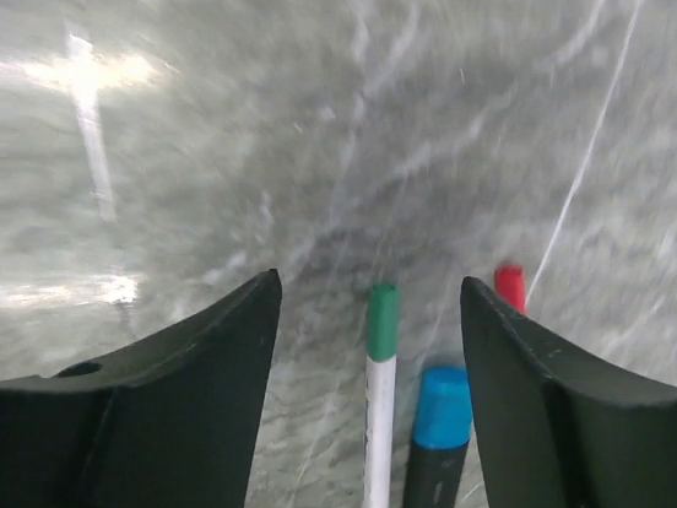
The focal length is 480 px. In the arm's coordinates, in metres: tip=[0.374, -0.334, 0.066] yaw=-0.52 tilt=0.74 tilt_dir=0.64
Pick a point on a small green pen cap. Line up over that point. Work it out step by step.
Small green pen cap: pixel (385, 302)
Where the gripper would land: (336, 249)
Error right in the image ≈ 0.018 m
Error up in the image ≈ -0.022 m
Image right, in the arm's axes = (cos(yaw), sin(yaw)) = (cos(-0.52), sin(-0.52)) = (0.868, -0.497)
Image up, in the arm's axes = (-sin(yaw), cos(yaw)) = (0.497, 0.868)
Move = error right · image right + error up · image up = 0.018 · (0.868, -0.497) + (-0.022) · (0.497, 0.868) = (0.005, -0.028) m
Target = tip + move = (0.374, -0.334) + (0.005, -0.028) = (0.379, -0.362) m
Distance to move = √(0.005² + (-0.028)²) = 0.028 m
Lined up to begin with (within 0.02 m)? 0.028 ≥ 0.02, so no
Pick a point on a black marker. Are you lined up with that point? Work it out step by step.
Black marker: pixel (443, 425)
Where the gripper would land: (336, 249)
Error right in the image ≈ 0.043 m
Error up in the image ≈ -0.080 m
Image right, in the arm's axes = (cos(yaw), sin(yaw)) = (cos(-0.52), sin(-0.52)) = (0.868, -0.497)
Image up, in the arm's axes = (-sin(yaw), cos(yaw)) = (0.497, 0.868)
Move = error right · image right + error up · image up = 0.043 · (0.868, -0.497) + (-0.080) · (0.497, 0.868) = (-0.002, -0.091) m
Target = tip + move = (0.374, -0.334) + (-0.002, -0.091) = (0.372, -0.425) m
Distance to move = √((-0.002)² + (-0.091)²) = 0.091 m
Lined up (within 0.02 m)? 0.091 ≥ 0.02, so no
